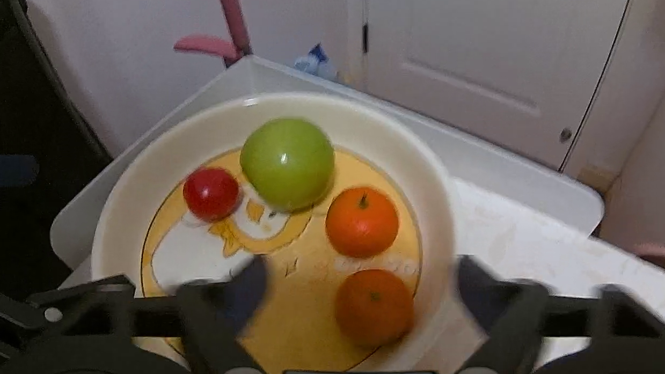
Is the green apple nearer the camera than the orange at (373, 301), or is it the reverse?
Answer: The orange sits closer.
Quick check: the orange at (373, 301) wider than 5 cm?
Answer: No
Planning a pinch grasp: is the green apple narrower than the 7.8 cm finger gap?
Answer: Yes
